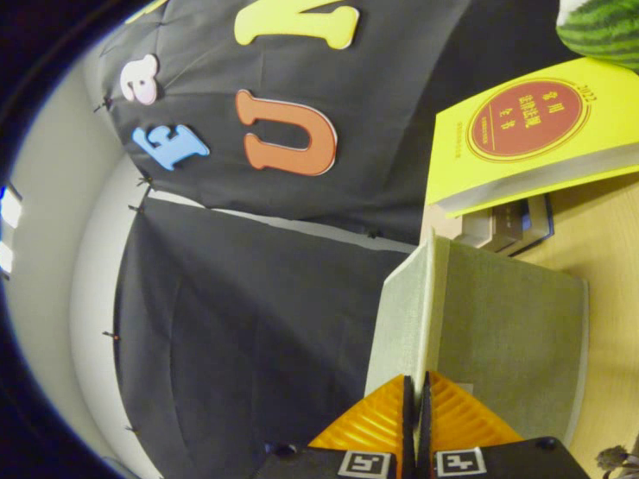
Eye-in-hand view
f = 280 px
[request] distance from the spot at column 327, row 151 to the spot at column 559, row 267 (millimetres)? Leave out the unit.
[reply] 637
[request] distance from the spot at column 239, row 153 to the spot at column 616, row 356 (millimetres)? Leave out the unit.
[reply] 1021
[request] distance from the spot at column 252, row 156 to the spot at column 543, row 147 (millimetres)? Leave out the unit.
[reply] 833
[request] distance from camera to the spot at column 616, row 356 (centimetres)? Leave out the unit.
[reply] 10.7
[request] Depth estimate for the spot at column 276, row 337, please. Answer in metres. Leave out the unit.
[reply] 0.963
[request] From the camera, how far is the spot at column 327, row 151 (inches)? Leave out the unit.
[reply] 28.4
